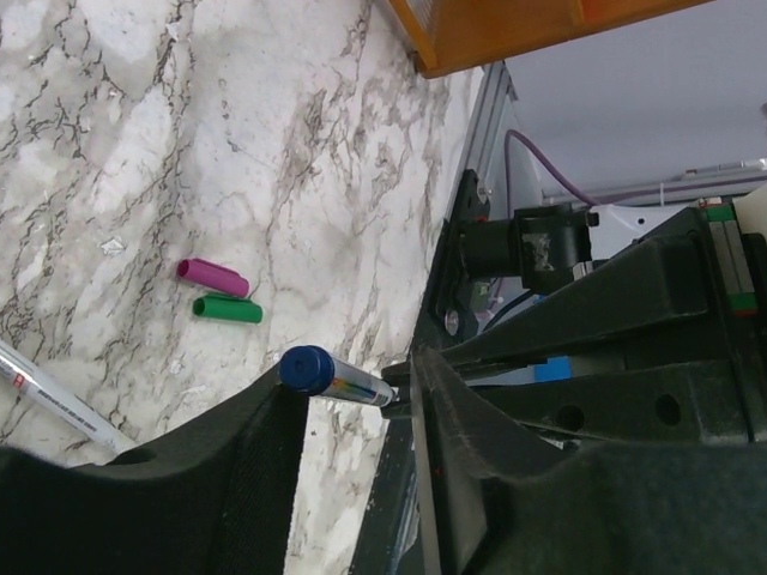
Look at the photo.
(1) Is it correct to say that the magenta cap at (203, 272) sits nearer to the camera than the blue cap at (305, 364)?
Solution: No
(2) If the wrist turned the camera away from the magenta cap at (203, 272), would it be turning left or right?
Solution: Right
